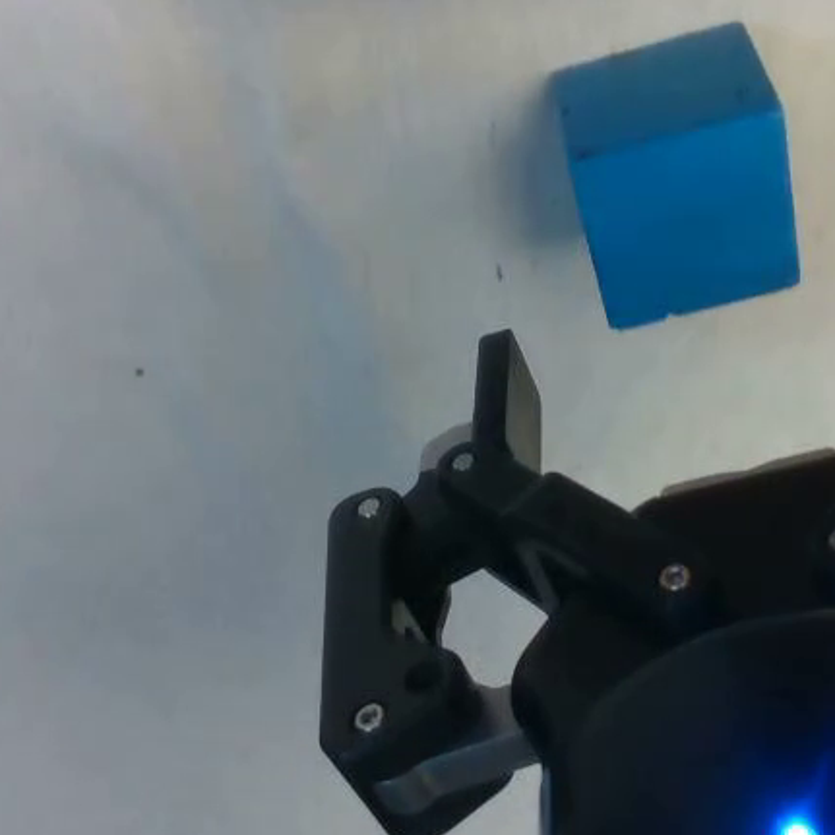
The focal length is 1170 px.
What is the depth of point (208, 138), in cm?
30.8
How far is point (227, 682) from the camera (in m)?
0.449
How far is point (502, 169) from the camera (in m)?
0.321
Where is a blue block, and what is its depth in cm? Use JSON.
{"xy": [673, 123], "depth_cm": 26.8}
